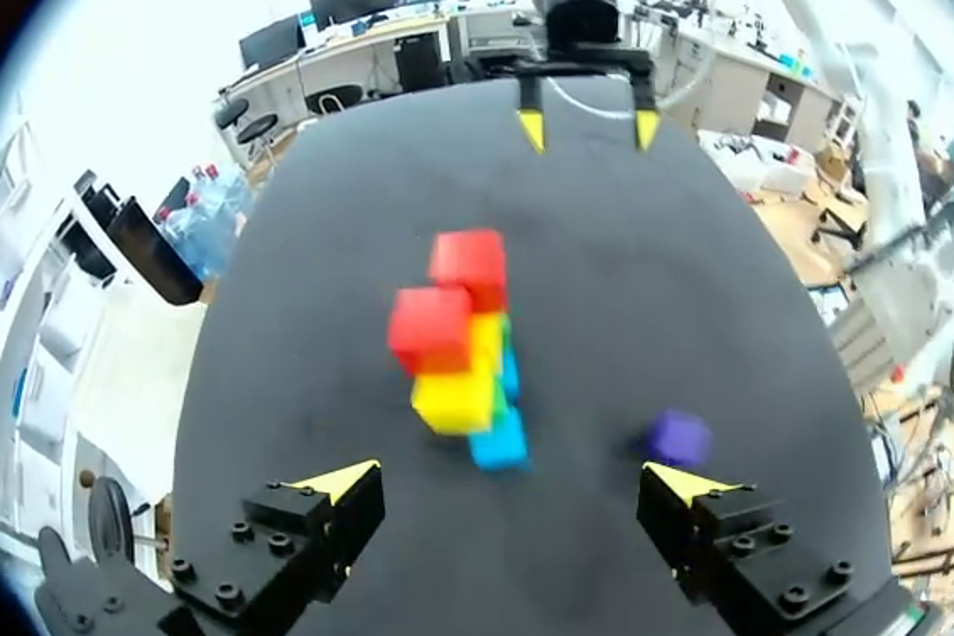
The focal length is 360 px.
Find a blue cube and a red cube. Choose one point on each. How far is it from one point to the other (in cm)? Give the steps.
Blue cube: pixel (498, 449), depth ~ 20.3 cm
Red cube: pixel (468, 258), depth ~ 15.8 cm
Difference in the image plane ~ 10.3 cm
Depth difference = 20.3 - 15.8 = 4.5 cm
Distance = sqrt(difference in the image plane**2 + depth difference**2) = sqrt(10.3**2 + 4.5**2) = 11.2 cm
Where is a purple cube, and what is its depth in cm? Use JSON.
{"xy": [679, 441], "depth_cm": 19.7}
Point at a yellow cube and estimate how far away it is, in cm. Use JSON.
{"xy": [453, 402], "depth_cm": 15.6}
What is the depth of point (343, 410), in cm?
25.0
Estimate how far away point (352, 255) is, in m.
0.34
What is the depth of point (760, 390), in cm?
23.8
